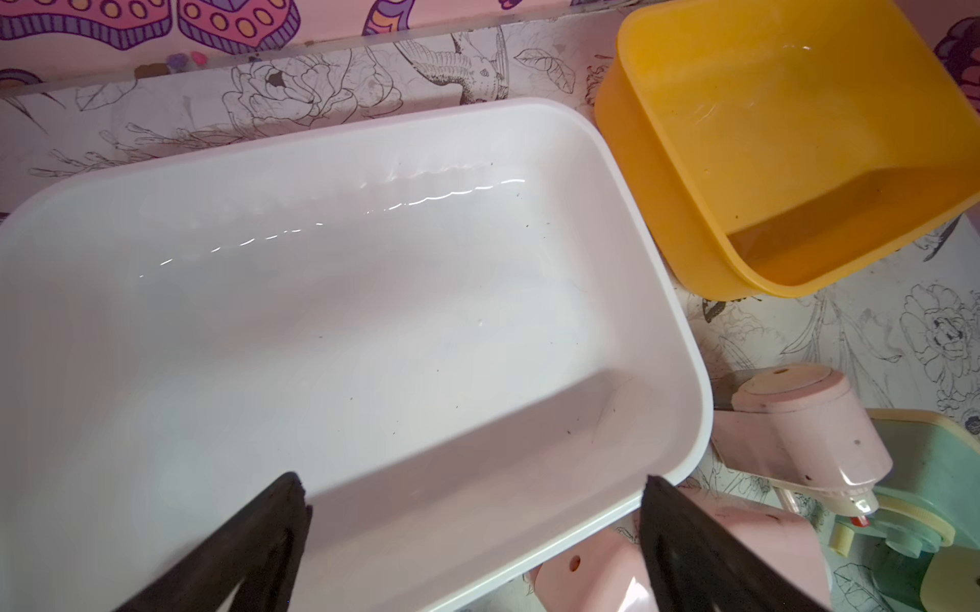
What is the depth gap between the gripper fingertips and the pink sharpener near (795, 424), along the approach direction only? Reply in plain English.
Depth-wise, along the approach, the pink sharpener near (795, 424) lies in front of the fingers by 91 mm.

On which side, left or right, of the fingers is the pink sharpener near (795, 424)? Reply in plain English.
To grasp the pink sharpener near (795, 424), the jaws have to slide right.

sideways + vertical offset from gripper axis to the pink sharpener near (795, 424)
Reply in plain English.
To center the pink sharpener near (795, 424) on the tool axis, the gripper moves 196 mm right and 69 mm down.

